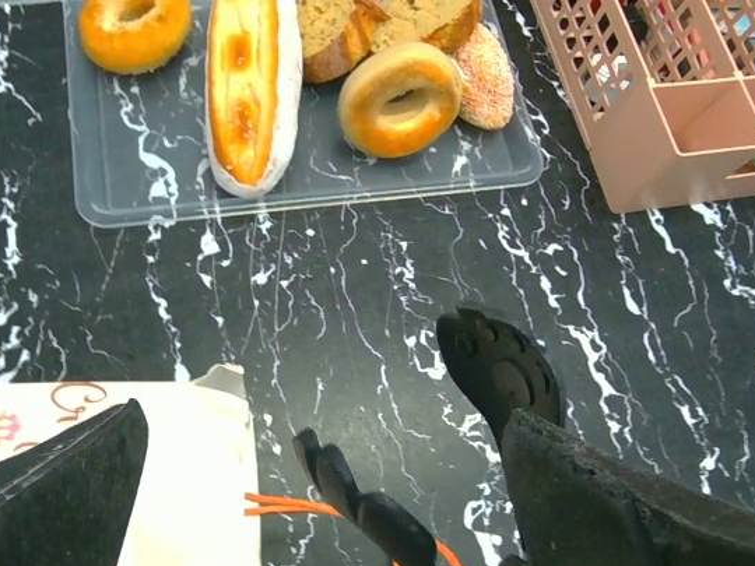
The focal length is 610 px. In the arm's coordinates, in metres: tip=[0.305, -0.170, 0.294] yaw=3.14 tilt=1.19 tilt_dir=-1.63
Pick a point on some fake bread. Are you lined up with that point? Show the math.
Fake bread: at (255, 41)
Where the gripper would land if it went straight down: (266, 493)
Gap right in the image ≈ -0.024 m
Gap up in the image ≈ 0.329 m
Image right, in the arm's axes = (cos(yaw), sin(yaw)) = (cos(3.14), sin(3.14)) = (-1.000, 0.002)
Image up, in the arm's axes = (-sin(yaw), cos(yaw)) = (-0.002, -1.000)
Move = gap right × image right + gap up × image up = -0.024 × (-1.000, 0.002) + 0.329 × (-0.002, -1.000) = (0.023, -0.329) m
Target = tip + move = (0.305, -0.170) + (0.023, -0.329) = (0.328, -0.499) m
Length of the move = √(0.023² + (-0.329)²) = 0.330 m
Lined up (within 0.02 m)? 0.330 ≥ 0.02, so no
